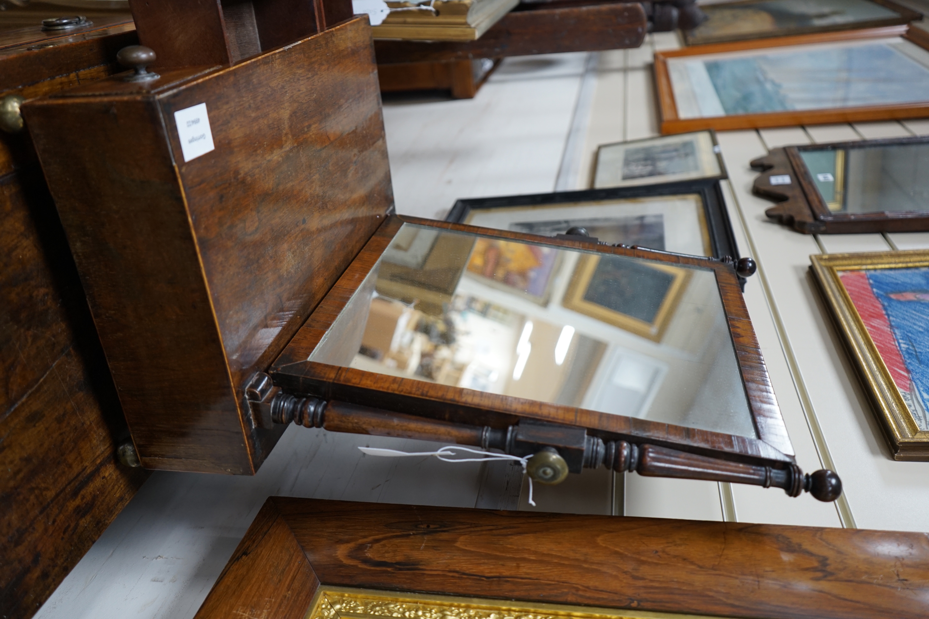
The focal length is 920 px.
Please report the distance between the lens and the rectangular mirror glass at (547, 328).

About 78.3 cm.

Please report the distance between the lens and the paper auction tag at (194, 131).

About 58.8 cm.

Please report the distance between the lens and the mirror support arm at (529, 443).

About 64.6 cm.

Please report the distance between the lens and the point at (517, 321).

About 79.8 cm.

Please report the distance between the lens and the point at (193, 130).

About 58.7 cm.

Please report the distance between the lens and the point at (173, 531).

About 80.6 cm.

